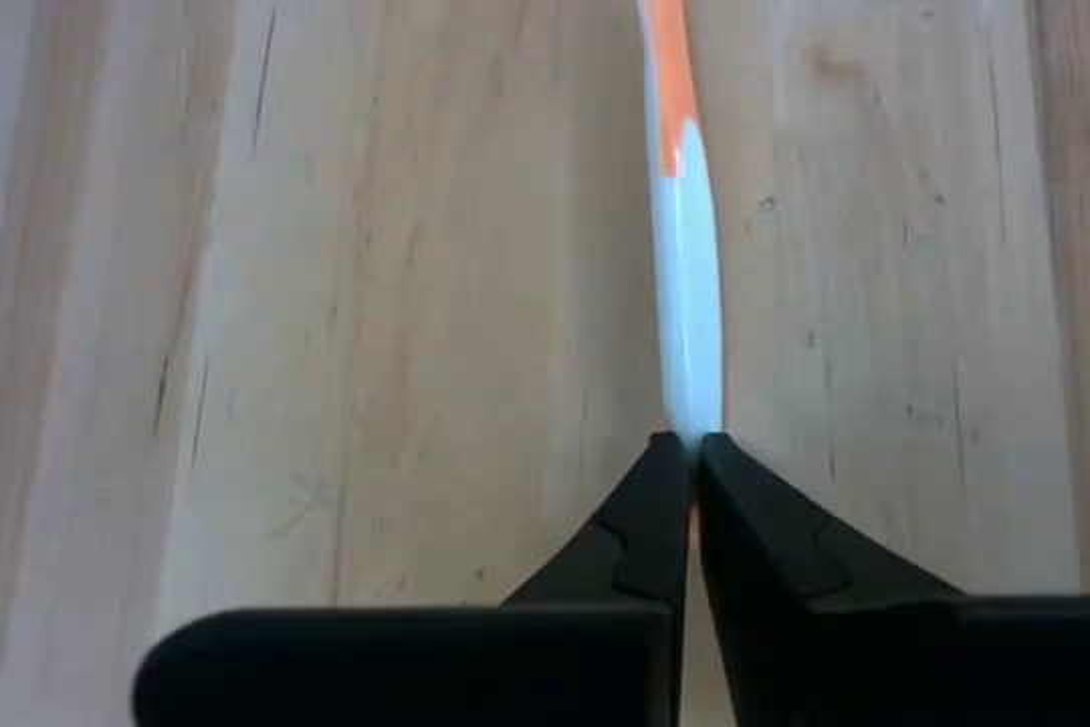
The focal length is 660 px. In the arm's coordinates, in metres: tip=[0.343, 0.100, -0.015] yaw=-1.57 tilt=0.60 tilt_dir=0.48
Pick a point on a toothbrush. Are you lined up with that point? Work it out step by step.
Toothbrush: pixel (687, 259)
Spot straight below the gripper: (703, 467)
Offset right in the picture: about 0.001 m
Offset up in the picture: about 0.030 m
Picture right, in the arm's axes = (cos(yaw), sin(yaw)) = (cos(-1.57), sin(-1.57)) = (0.001, -1.000)
Picture up, in the arm's axes = (-sin(yaw), cos(yaw)) = (1.000, 0.001)
Move = offset right * picture right + offset up * picture up = 0.001 * (0.001, -1.000) + 0.030 * (1.000, 0.001) = (0.030, -0.001) m
Target = tip + move = (0.343, 0.100) + (0.030, -0.001) = (0.373, 0.099) m
Length of the move = sqrt(0.030^2 + (-0.001)^2) = 0.030 m
Lined up (within 0.02 m)? 0.030 >= 0.02, so no
